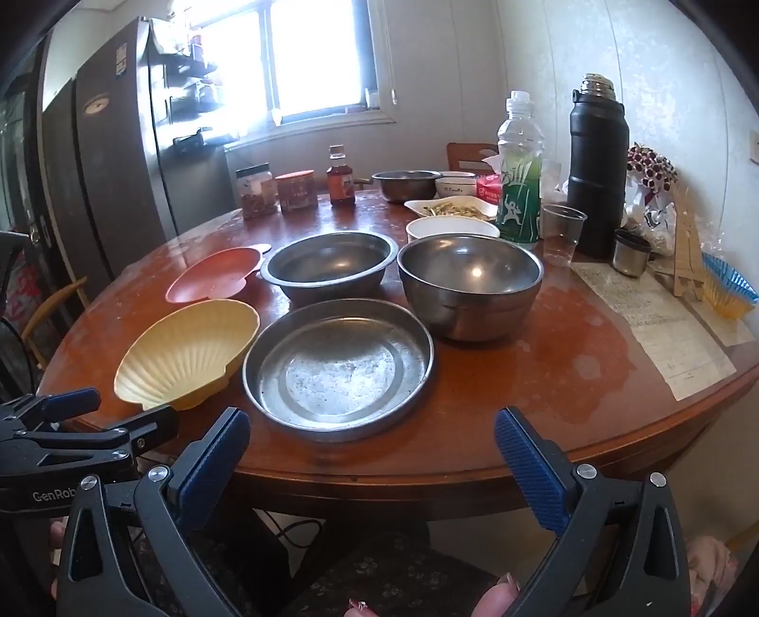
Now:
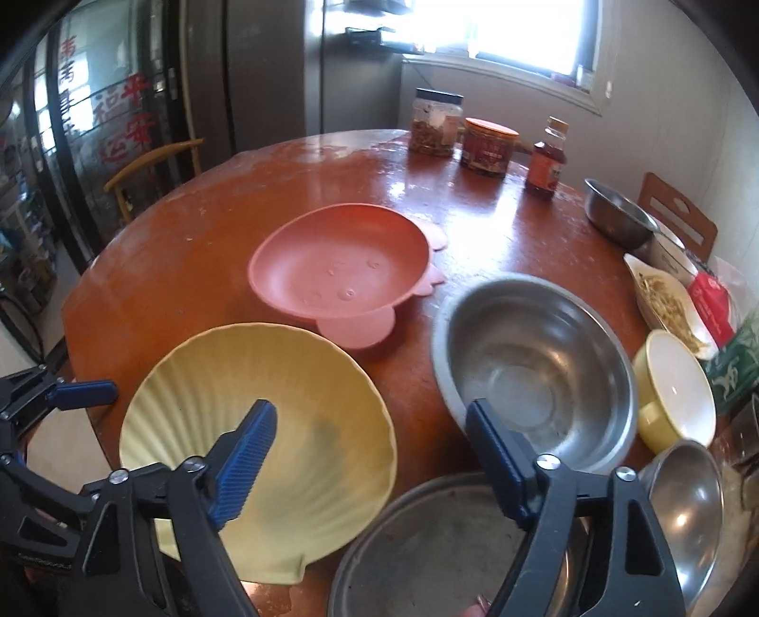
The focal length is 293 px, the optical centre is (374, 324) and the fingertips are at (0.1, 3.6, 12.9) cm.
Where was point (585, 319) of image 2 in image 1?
[355, 237]
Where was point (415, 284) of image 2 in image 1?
[254, 267]
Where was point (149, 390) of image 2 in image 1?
[126, 363]
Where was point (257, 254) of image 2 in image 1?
[168, 292]
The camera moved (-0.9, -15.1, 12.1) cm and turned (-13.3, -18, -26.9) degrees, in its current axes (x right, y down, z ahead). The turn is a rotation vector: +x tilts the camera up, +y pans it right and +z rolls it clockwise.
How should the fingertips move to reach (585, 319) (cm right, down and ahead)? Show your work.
Same point in image 1: (355, 237)
Lens distortion: significant, but it mostly cancels in the depth
Without the rotation = (355, 237) rotated by (13.3, 18, 26.9) degrees = (516, 175)
Disparity in y = 175 - 319 = -144 px
Pixels from centre = 175 - 324 = -149 px
Depth = (focal length * move down - pixels from centre * move ahead) / disparity = (293 * (-15.1) - (-149) * 12.1) / (-144) = (-4424.3 - (-1802.9)) / (-144) = -2621.4 / (-144) = 18.2 cm
Right of the camera ≈ 16.1 cm
Down from the camera ≈ -0.4 cm
From the fingertips = (right, down, depth) - fingertips = (16.1, -0.4, 18.2) - (0.1, 3.6, 12.9) = (16.0, -4.0, 5.3) cm
Between the fingers? no
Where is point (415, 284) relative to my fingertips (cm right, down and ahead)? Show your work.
Same point in image 1: (254, 267)
Lens distortion: too large to triangulate
Depth by eye ≈ 20.0 cm
Right of the camera = (x - centre x) * depth / focal length = (415 - 374) * 20.0 / 293 = 2.8 cm
Down from the camera = (y - centre y) * depth / focal length = (284 - 324) * 20.0 / 293 = -2.7 cm
From the fingertips = (right, down, depth) - fingertips = (2.8, -2.7, 20.0) - (0.1, 3.6, 12.9) = (2.7, -6.3, 7.1) cm
Between the fingers? no
